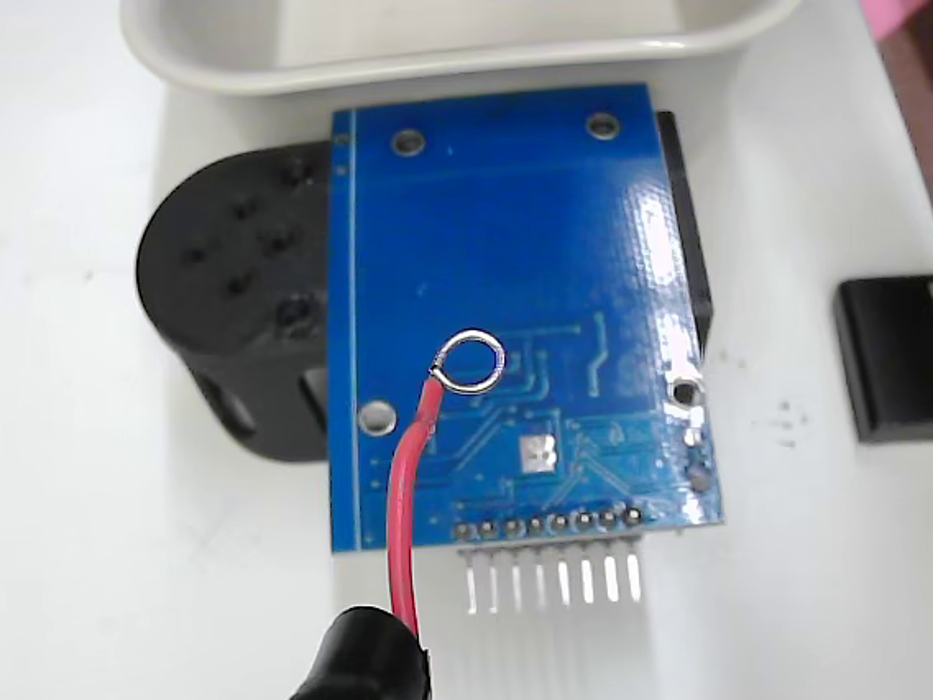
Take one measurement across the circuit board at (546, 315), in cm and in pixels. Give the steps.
Physical size ≈ 8.5 cm
Opposite edges: (329, 336), (689, 302)
Size in pixels = √((689 − 329)² + (336 − 302)²) = 362 px
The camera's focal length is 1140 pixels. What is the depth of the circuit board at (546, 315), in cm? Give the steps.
Depth = focal length × physical size ÷ size in pixels = 1140 × 8.5 ÷ 362 = 26.8 cm
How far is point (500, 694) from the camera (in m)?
0.306
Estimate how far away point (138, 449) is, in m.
0.346
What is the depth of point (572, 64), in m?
0.296
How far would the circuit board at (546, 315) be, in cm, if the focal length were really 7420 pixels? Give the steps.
Depth = focal length × physical size ÷ size in pixels = 7420 × 8.5 ÷ 362 = 174.2 cm
